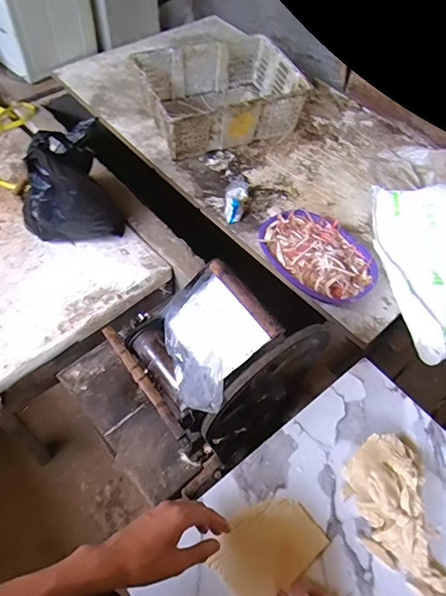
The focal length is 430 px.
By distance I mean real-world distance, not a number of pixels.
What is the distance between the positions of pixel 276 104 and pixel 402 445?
3.531 ft

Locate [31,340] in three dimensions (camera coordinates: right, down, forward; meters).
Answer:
(-0.439, 0.097, 0.996)

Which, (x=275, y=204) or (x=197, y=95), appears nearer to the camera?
(x=275, y=204)

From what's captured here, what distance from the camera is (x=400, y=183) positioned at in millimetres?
1310

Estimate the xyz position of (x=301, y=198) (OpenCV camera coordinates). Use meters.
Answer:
(0.230, -0.289, 1.265)

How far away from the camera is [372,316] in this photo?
3.454ft

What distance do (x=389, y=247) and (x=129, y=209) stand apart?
0.699 m

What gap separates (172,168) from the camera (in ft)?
4.293

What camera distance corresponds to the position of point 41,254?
3.736ft

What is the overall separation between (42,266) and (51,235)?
82 mm

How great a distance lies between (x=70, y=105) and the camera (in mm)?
1479

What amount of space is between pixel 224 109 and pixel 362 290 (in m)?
0.638

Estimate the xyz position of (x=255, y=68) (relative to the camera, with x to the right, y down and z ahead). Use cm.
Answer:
(11.3, -80.1, 151.8)

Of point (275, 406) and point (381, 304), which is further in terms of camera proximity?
point (381, 304)

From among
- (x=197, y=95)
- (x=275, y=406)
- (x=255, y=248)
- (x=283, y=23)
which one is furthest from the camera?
(x=283, y=23)

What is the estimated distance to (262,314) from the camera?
0.674 meters

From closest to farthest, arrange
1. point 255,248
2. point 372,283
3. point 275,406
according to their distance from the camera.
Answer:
point 275,406 → point 372,283 → point 255,248

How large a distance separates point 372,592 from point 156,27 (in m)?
1.881

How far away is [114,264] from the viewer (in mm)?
1124

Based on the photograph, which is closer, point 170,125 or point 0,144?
point 170,125

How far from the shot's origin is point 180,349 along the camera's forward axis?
697 mm

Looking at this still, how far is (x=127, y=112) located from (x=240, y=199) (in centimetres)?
54.8

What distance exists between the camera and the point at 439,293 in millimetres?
1012
